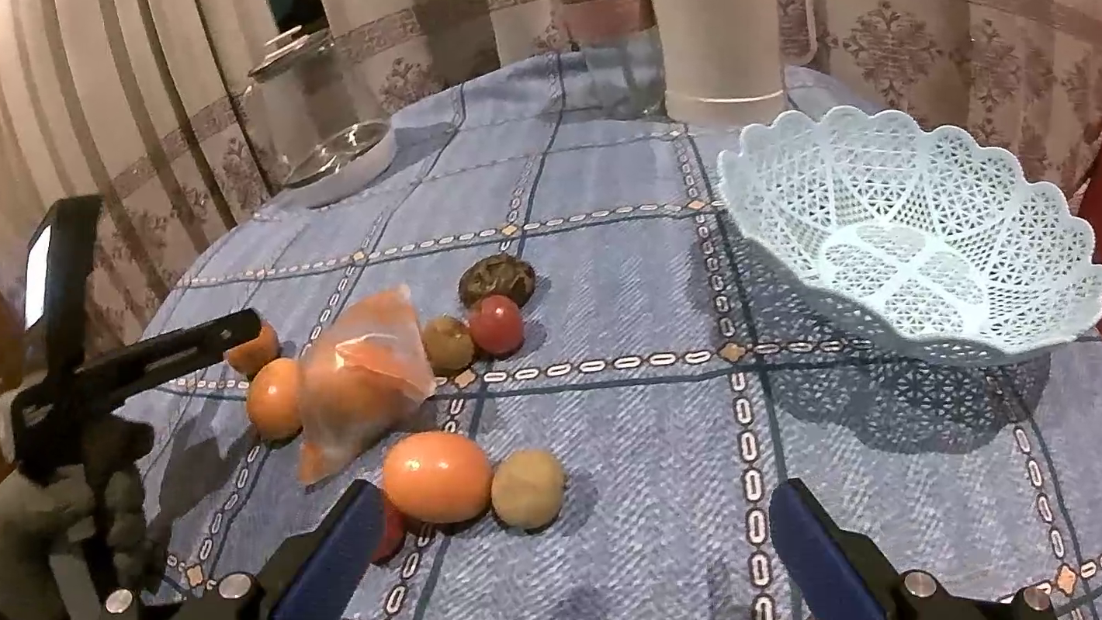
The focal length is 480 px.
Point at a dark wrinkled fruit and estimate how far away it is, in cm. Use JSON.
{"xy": [505, 275], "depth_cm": 25.1}
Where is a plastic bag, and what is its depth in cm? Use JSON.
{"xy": [367, 376], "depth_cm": 18.8}
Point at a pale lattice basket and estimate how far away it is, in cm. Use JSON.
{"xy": [919, 240], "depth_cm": 22.5}
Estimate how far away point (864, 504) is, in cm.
14.0
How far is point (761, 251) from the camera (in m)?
0.17
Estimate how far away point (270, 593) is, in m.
0.06
